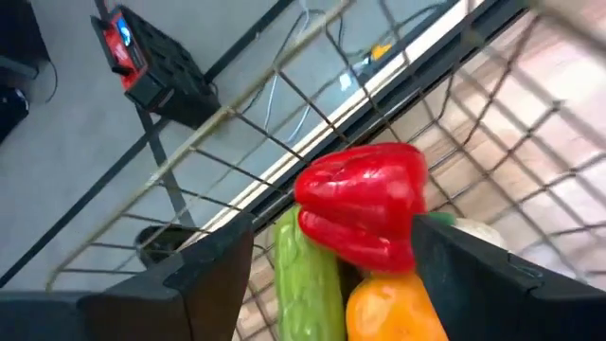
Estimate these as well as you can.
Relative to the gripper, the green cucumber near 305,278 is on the left.
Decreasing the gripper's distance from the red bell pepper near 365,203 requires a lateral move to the right.
